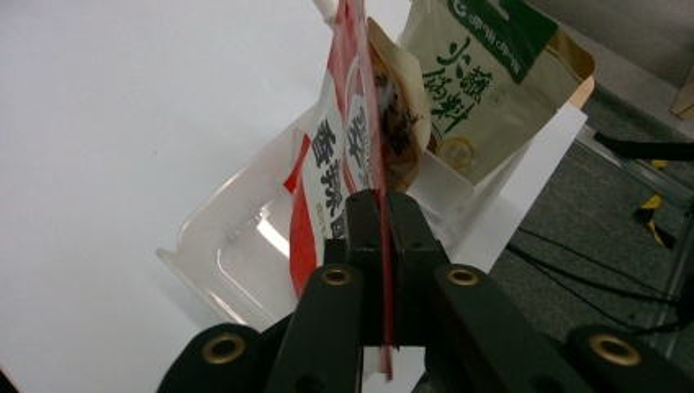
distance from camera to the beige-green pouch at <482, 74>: 0.232 meters
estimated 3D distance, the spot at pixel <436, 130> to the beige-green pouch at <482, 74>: 0.050 meters
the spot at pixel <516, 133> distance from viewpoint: 0.233 meters
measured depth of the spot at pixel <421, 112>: 0.164 meters
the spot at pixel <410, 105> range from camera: 0.164 meters
